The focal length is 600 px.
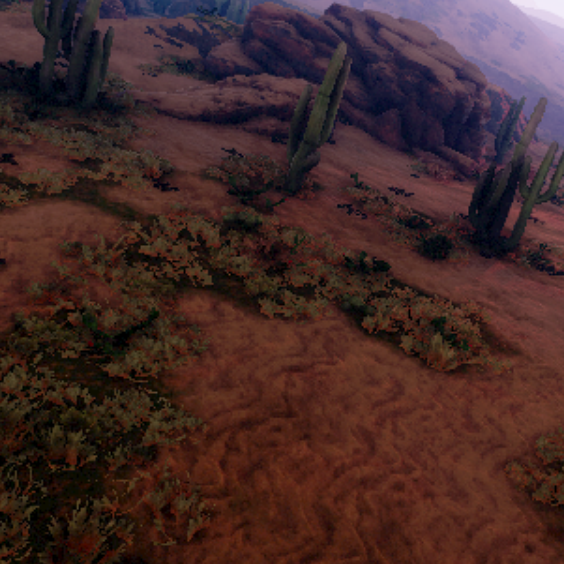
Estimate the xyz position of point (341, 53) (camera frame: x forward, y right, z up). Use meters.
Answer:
(12.88, 1.36, 4.97)

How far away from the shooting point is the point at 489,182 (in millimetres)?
14805

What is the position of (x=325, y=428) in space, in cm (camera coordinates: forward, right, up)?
(658, 51, -159)

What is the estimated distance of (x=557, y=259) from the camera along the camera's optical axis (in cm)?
1594

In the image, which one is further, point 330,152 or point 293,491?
point 330,152

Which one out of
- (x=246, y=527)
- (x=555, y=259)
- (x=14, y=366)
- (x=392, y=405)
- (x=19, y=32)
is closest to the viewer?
(x=246, y=527)

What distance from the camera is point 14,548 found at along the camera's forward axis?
4524mm

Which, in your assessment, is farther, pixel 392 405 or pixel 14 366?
pixel 392 405

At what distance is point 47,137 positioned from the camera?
12.6 m

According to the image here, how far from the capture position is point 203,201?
38.7ft

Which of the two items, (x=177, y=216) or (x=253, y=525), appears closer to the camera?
(x=253, y=525)

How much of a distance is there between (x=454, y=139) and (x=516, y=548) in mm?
22709

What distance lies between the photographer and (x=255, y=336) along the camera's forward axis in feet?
26.3

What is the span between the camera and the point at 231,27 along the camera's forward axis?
28.2 metres

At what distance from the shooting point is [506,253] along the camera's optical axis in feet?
48.3

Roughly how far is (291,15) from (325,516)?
954 inches

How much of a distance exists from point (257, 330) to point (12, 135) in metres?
7.08

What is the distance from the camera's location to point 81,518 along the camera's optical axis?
4522 millimetres

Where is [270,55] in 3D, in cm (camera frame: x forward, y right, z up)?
(2488, -30, 934)

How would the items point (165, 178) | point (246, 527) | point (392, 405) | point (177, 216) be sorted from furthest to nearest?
point (165, 178)
point (177, 216)
point (392, 405)
point (246, 527)

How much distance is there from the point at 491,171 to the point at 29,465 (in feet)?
42.2

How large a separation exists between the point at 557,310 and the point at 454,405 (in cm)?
582

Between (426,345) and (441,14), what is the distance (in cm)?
7533
